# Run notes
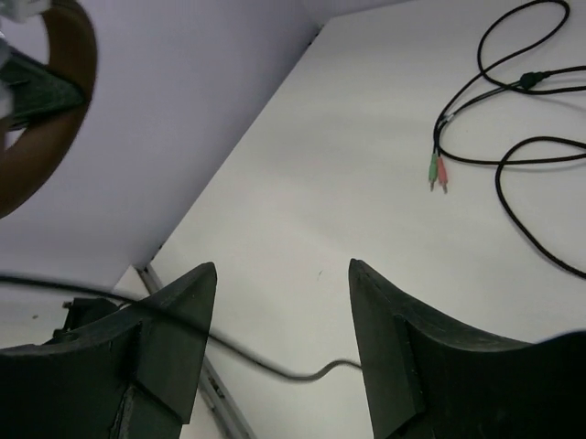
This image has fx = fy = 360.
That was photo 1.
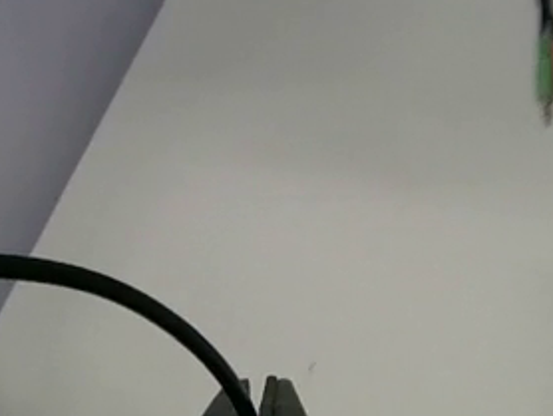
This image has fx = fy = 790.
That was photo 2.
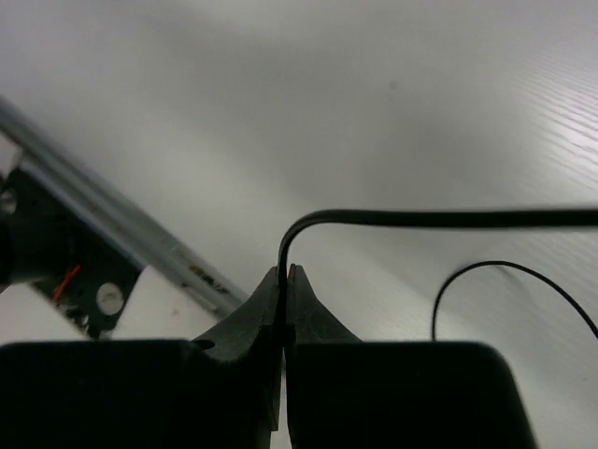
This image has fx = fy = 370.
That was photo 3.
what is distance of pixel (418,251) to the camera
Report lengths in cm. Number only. 24.5
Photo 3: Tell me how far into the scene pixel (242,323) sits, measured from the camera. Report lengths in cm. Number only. 8.9
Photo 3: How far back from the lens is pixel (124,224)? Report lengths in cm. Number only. 33.9
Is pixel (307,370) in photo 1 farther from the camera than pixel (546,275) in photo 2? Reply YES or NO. YES
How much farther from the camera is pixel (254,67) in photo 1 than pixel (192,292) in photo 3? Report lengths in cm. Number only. 52.8
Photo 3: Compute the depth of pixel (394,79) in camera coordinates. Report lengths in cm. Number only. 24.7
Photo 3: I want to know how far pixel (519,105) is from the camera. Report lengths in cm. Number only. 22.1
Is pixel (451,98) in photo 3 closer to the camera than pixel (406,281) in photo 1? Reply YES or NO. YES
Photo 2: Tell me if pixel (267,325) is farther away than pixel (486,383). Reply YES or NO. YES
